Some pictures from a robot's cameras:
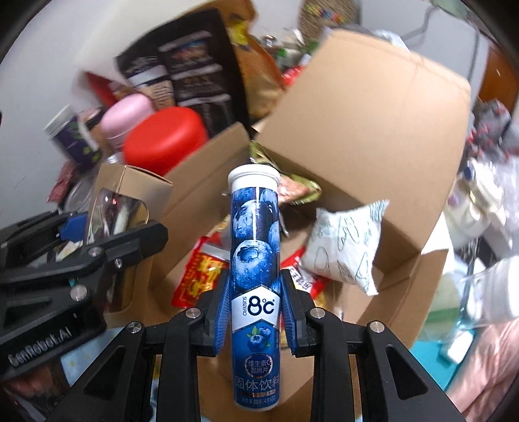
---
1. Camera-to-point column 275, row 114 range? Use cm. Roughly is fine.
22 centimetres.
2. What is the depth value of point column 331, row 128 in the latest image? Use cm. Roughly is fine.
19 centimetres.
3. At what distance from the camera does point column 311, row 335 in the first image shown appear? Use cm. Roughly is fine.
7 centimetres.
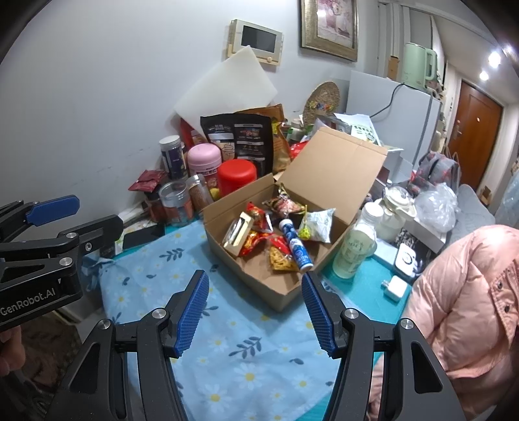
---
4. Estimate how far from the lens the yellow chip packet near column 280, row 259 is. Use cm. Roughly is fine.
42 centimetres.
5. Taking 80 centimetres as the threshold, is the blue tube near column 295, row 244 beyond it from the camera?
No.
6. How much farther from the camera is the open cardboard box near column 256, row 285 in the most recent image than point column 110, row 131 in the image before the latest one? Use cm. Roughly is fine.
12 centimetres.
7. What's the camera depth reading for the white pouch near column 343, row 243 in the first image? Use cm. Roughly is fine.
15 centimetres.
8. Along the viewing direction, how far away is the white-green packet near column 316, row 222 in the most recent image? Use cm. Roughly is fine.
42 centimetres.
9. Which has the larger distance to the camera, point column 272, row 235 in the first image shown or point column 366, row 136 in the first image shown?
Point column 366, row 136 in the first image shown.
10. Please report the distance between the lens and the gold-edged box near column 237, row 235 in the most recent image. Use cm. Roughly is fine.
44 centimetres.
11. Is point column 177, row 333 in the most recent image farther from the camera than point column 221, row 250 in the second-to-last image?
No.
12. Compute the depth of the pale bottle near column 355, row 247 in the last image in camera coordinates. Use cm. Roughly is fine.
35 centimetres.
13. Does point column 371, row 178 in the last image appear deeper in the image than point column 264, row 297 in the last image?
Yes.
